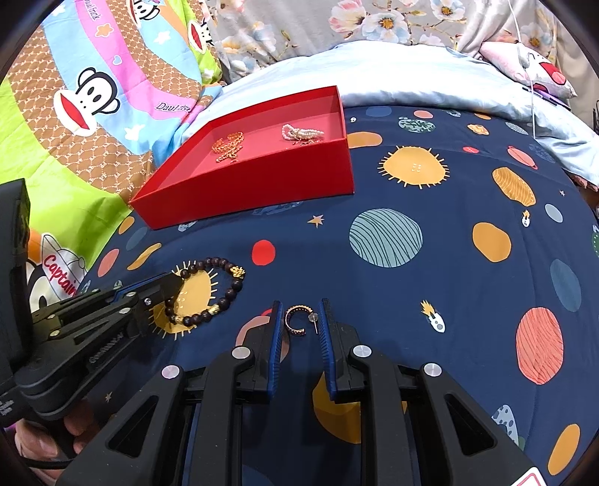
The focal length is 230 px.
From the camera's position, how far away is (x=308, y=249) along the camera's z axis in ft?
0.53

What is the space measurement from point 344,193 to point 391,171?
0.181 feet

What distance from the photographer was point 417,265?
0.426 feet

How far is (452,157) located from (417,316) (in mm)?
178

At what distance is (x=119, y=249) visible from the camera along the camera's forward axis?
9.91 inches

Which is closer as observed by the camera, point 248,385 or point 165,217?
point 248,385

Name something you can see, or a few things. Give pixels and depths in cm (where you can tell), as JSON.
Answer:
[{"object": "navy bedspread", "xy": [431, 194], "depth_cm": 16.2}, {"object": "monkey-print blanket", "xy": [94, 93]}, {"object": "small gold hoop earring", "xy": [294, 320]}]

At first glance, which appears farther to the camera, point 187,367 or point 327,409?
point 187,367

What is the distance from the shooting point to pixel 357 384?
6.5cm

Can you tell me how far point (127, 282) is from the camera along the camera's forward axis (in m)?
0.19

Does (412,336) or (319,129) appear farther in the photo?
(319,129)

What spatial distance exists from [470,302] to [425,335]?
1.37 inches

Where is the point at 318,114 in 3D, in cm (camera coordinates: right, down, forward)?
(3.0, -22.6, 33.4)

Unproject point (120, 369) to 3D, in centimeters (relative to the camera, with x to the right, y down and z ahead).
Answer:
(-15.2, 9.9, 13.2)

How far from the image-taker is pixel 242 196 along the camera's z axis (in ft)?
0.64

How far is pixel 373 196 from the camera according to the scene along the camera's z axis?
0.573 feet

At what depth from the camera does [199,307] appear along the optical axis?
0.15 metres

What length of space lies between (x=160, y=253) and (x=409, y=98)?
41.1 cm
